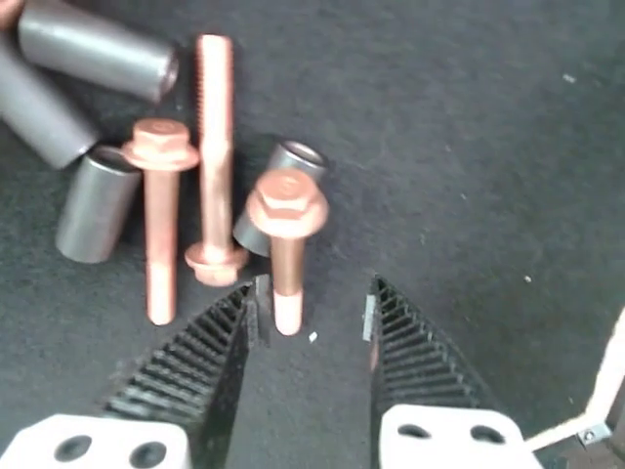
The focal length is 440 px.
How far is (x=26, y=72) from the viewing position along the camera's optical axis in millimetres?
118

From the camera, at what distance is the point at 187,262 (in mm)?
154

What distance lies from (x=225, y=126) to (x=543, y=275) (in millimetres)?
121

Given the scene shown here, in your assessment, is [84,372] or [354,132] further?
[84,372]

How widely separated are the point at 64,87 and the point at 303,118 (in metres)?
0.068

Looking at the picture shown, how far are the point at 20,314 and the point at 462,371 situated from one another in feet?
0.509

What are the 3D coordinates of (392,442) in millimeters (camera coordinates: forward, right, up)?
(76, 15, -36)

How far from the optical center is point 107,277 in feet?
0.517

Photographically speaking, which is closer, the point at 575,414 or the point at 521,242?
the point at 521,242

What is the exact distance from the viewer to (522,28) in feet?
0.395

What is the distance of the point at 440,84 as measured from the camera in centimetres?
12.6

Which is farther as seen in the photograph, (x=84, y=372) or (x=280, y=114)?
(x=84, y=372)

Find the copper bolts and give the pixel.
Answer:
(287, 211)

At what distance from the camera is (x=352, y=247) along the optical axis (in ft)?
0.499

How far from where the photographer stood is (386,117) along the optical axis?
129 millimetres

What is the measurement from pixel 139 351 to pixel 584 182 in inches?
6.60

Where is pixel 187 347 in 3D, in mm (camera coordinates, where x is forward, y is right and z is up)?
(99, -26, -27)

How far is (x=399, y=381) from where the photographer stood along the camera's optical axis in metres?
0.093
